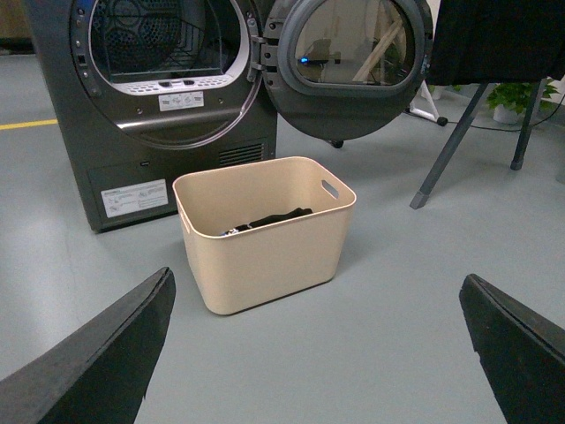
**How big is the depth gap between the open dryer @ x=168, y=106 and pixel x=53, y=24? Measure in millimetres. No need to be exact.**
209mm.

**Is pixel x=350, y=268 less than 500mm out from the lens?**
Nope.

**Guess how far pixel x=101, y=194 is from the lens. Measure in millimetres. No need to be exact.**
983mm.

**What's the distance from my viewpoint to pixel x=223, y=139? Measure in millimetres. No need to be exact.**
1066mm.

**Depth reading at pixel x=276, y=102? Measure in millimetres. No need to be exact.**
1020mm.

**How far does the camera sit from pixel x=243, y=76? Measure in millimetres. No need to be exact.**
1021mm.

**Could you estimate how far pixel x=89, y=403 is from the camera? Measure in millimetres. No need to be exact.**
65mm.

**Length of the straight line joining the open dryer @ x=168, y=106 and pixel x=243, y=76? Measure in millimetres. No need to be exact.**
232mm.

